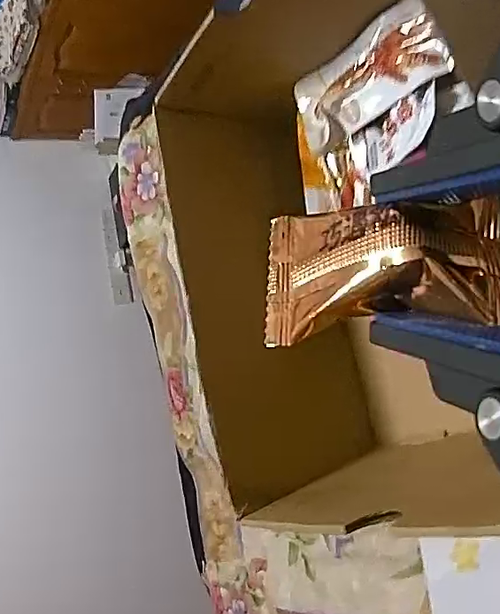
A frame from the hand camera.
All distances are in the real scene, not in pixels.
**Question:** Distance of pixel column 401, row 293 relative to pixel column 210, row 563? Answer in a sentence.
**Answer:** In the real scene, pixel column 210, row 563 and pixel column 401, row 293 are separated by 1255 mm, point to point.

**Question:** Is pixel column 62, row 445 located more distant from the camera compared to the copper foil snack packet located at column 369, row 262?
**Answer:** yep

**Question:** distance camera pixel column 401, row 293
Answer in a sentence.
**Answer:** From the viewpoint of this photo, pixel column 401, row 293 is 118 mm away.

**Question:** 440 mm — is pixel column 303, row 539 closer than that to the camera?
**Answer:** nope

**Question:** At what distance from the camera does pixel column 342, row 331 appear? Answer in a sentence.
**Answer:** The photo places pixel column 342, row 331 at a depth of 401 mm.

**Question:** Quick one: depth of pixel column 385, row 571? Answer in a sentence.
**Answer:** The distance between the lens and pixel column 385, row 571 is 723 mm.

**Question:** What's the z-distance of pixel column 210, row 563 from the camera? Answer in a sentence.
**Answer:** As far as I can tell, pixel column 210, row 563 is 1201 mm from the camera.

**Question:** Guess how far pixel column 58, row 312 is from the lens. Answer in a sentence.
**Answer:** The camera is separated from pixel column 58, row 312 by 2011 mm.

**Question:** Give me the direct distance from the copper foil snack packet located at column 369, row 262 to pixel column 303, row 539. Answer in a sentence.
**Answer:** The Euclidean distance from the copper foil snack packet located at column 369, row 262 to pixel column 303, row 539 measures 917 mm.

